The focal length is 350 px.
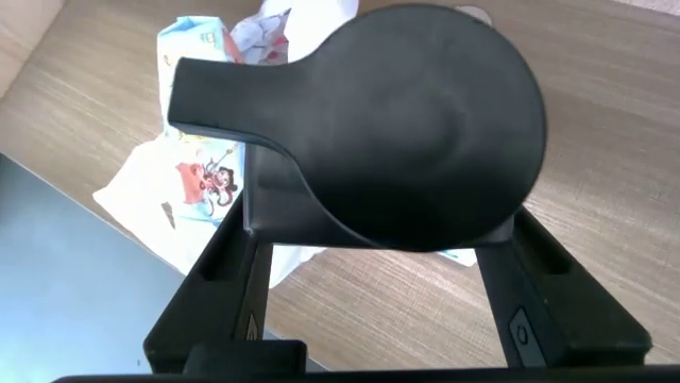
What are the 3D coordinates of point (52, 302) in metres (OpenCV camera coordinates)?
(-1.029, 0.405, 1.226)

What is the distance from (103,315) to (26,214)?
58.1cm

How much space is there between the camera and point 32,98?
0.509m

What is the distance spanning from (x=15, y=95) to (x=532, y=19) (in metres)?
0.722

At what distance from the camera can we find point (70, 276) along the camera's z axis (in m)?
1.243

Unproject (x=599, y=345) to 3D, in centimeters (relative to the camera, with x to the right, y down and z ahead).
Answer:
(5.0, 3.0, 6.5)

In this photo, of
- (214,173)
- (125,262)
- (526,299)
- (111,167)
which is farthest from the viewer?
(125,262)

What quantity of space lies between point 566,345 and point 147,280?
1350 mm

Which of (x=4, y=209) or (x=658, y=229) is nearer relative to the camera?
(x=658, y=229)

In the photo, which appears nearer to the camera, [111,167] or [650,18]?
[650,18]

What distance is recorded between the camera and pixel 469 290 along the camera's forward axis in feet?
1.078

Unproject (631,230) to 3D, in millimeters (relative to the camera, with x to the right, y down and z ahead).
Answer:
(272, 37, 316)

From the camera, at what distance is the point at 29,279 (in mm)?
1270

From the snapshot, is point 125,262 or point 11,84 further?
point 125,262

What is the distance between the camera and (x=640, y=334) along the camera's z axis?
67mm

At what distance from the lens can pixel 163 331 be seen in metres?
0.069

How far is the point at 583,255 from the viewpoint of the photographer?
318 mm

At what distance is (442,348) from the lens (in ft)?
1.055

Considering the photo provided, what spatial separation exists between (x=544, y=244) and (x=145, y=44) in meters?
0.563

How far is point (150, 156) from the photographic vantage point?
1.159 feet

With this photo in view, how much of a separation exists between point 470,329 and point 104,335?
1297 millimetres

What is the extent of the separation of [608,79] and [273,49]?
1.178 feet

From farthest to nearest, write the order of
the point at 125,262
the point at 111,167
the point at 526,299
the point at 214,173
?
the point at 125,262, the point at 111,167, the point at 214,173, the point at 526,299
